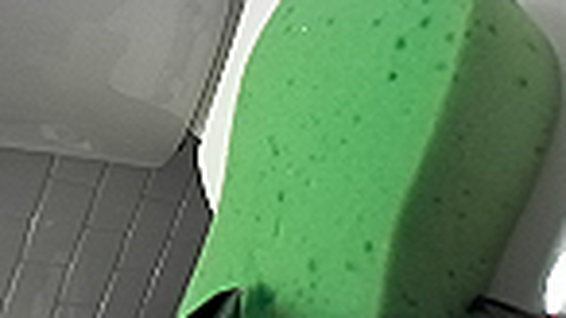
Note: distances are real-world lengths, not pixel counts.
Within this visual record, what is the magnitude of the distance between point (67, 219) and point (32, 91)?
36.9 centimetres

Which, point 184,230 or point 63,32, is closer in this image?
point 63,32

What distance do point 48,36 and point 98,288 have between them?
543 millimetres

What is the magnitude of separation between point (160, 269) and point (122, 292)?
0.085 metres

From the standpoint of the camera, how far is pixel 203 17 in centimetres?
37.6

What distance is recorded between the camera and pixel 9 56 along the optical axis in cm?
30.7

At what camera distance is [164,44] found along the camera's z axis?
36.5 cm

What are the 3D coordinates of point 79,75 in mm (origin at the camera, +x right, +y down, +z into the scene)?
(-202, -83, 338)

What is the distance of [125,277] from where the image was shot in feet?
2.302

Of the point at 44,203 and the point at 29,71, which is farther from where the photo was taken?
the point at 44,203

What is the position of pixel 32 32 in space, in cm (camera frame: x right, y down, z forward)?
(-22.7, -11.5, 30.9)

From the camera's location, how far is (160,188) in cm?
68.5

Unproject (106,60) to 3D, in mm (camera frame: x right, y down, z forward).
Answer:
(-179, -100, 345)

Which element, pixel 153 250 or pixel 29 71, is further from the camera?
pixel 153 250

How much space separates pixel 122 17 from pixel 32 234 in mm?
461

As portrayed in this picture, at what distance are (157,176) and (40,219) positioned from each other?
0.203 m

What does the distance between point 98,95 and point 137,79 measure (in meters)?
0.041

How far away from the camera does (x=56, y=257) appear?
2.047ft

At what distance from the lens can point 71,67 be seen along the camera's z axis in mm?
332

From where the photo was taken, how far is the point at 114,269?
68.5 centimetres

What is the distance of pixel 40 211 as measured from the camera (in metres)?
0.590
